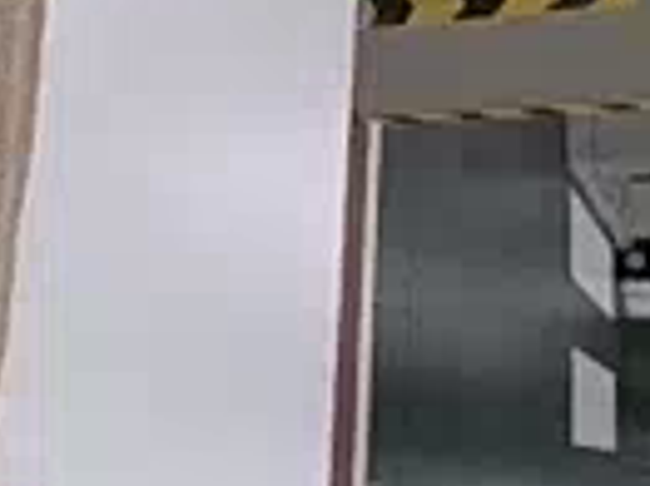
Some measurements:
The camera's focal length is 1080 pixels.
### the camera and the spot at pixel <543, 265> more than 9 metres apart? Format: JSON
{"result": false}

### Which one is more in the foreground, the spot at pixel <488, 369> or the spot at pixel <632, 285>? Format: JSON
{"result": "spot at pixel <488, 369>"}

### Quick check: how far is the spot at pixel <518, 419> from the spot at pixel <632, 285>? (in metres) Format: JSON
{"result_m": 4.16}

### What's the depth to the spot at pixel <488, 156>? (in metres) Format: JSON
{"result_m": 4.76}

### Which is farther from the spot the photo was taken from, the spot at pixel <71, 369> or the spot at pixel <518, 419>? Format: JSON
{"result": "spot at pixel <518, 419>"}

